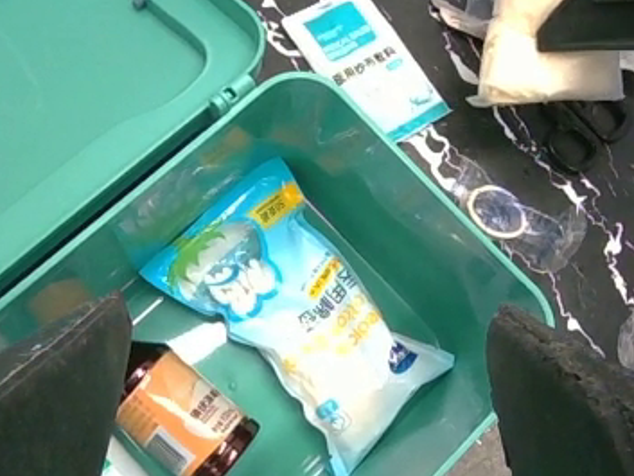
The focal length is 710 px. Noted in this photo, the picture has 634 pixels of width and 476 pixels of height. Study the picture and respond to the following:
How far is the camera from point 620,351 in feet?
1.29

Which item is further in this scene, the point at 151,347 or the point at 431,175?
the point at 431,175

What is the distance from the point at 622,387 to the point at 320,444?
291mm

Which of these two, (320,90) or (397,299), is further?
(397,299)

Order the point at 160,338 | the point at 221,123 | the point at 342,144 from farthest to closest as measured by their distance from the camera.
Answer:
the point at 160,338 → the point at 342,144 → the point at 221,123

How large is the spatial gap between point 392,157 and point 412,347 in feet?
0.38

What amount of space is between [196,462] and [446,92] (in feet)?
0.85

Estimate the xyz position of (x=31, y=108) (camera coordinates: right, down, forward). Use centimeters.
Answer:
(-12.6, -5.7, 30.8)

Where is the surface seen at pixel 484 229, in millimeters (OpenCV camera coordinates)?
(94, -5, 395)

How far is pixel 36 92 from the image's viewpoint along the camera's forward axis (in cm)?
31.1

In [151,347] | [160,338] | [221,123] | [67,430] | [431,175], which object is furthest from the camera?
[431,175]

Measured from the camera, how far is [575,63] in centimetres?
37.4

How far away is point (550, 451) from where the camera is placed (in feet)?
0.36

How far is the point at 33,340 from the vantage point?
0.381 feet

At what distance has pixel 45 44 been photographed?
32.0cm

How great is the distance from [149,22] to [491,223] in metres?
0.21

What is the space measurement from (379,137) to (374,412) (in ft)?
0.47

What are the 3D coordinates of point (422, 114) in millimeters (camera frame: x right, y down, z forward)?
(63, -74, 422)

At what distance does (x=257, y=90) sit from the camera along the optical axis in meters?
0.28

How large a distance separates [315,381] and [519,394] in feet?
0.77

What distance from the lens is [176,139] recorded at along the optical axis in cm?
28.3

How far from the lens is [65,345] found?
4.52 inches
